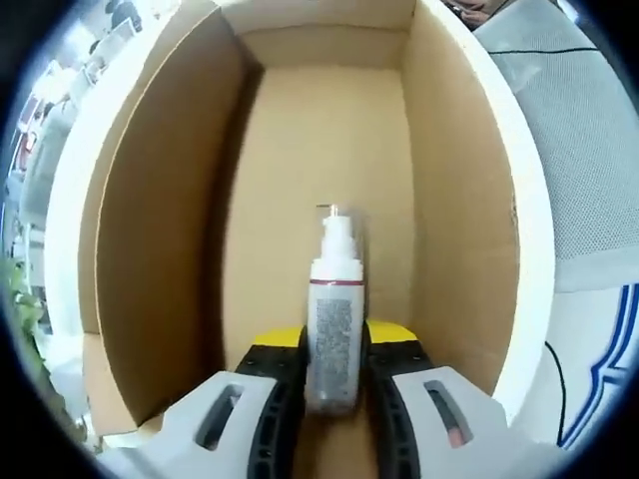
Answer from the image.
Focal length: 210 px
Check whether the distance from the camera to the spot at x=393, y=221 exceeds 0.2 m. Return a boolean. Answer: False
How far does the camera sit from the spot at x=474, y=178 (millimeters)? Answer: 66 mm
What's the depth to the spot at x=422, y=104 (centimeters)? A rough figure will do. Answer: 11 cm
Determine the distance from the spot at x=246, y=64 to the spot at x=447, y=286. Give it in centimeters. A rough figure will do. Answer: 23 cm
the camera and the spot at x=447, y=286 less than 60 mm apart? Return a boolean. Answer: False
